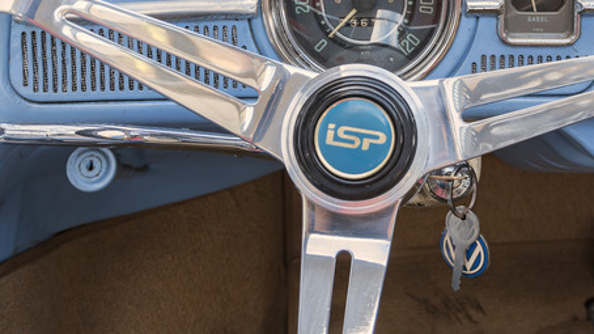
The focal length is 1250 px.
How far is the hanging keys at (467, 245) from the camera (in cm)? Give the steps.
Edges: (451, 210), (473, 277)
Actual size ≈ 4.1 cm
Apparent size = √((473 − 451)² + (277 − 210)²) = 71 px
Distance from the camera = focal length × actual size ÷ apparent size = 1250 × 4.1 ÷ 71 = 72.2 cm
